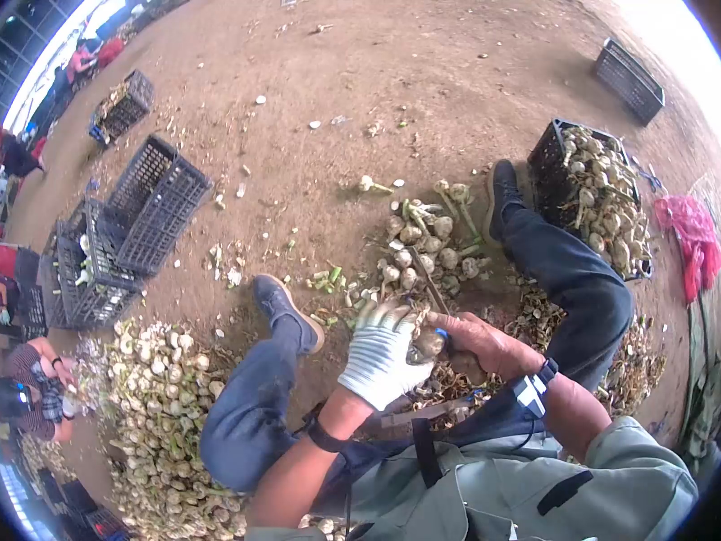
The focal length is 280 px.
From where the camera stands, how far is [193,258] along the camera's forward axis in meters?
0.857

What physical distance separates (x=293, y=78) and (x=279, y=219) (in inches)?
26.66

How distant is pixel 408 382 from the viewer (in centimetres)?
33.1

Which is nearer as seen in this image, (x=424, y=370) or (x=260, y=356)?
(x=424, y=370)

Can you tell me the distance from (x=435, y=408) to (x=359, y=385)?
17.89 inches

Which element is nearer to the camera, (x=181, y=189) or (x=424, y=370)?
(x=424, y=370)

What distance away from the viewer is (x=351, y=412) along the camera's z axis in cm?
30.7

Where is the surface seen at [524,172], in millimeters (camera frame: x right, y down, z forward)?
(560, -323, 773)

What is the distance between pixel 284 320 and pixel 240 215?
437 millimetres

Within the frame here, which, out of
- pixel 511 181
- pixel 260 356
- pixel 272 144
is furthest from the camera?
pixel 272 144

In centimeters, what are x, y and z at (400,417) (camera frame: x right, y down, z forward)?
(11.0, 39.6, 66.5)

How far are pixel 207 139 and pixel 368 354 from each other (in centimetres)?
113.6

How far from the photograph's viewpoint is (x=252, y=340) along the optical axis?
775 millimetres

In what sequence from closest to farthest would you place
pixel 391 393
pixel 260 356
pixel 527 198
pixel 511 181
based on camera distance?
pixel 391 393 < pixel 260 356 < pixel 511 181 < pixel 527 198

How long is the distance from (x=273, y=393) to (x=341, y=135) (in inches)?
32.16

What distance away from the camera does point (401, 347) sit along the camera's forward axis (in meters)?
0.334

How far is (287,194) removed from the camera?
85.8 cm

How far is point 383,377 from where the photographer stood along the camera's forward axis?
0.323 m

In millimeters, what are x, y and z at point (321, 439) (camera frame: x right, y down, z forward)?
(-46, 209, 293)

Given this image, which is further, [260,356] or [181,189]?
[181,189]

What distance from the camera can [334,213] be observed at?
82.4 cm

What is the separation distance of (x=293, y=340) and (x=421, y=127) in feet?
2.578

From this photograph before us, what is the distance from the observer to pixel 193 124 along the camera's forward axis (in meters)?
1.000
